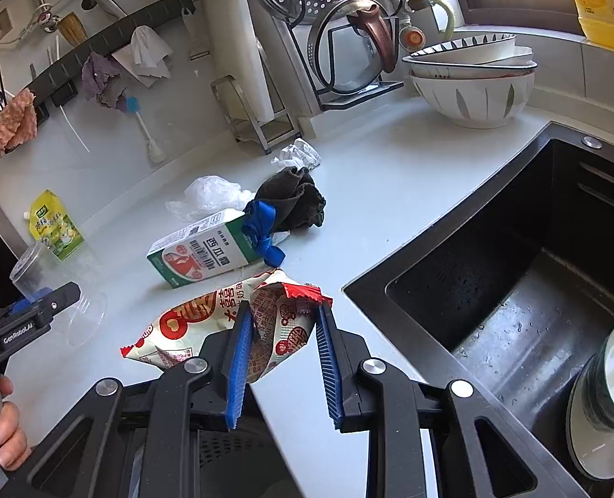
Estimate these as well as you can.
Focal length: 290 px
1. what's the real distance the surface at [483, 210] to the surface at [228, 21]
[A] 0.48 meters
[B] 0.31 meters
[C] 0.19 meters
A
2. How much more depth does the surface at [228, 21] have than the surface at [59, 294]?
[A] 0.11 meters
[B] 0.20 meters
B
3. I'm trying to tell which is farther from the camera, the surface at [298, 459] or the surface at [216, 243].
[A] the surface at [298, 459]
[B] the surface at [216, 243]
B
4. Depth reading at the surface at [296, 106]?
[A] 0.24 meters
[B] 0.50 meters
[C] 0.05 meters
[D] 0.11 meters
B
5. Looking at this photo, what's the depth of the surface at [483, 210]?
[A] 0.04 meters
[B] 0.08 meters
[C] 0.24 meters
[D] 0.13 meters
C
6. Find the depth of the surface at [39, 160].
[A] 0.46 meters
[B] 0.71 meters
A
